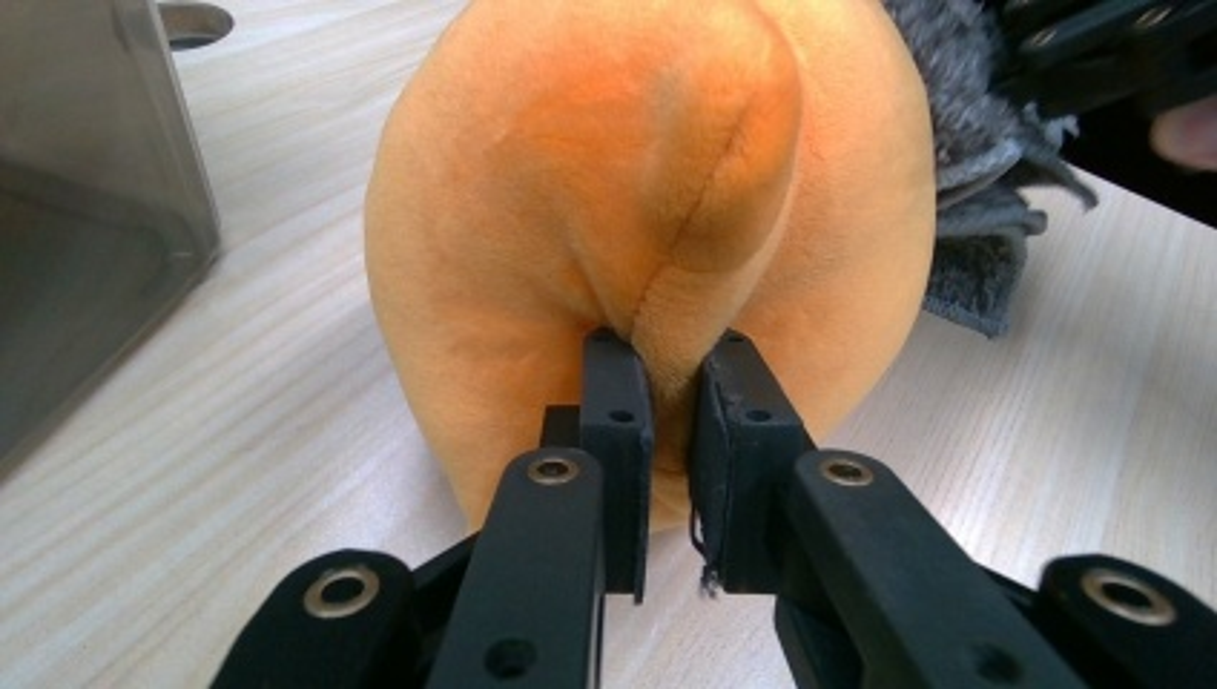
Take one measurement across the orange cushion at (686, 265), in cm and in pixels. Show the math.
True size ≈ 10.2 cm
Edge pixels: (368, 265), (928, 265)
Size in the image = 928 − 368 = 560 px
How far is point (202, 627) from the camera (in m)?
0.134
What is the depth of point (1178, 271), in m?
0.264
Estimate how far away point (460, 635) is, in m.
0.050
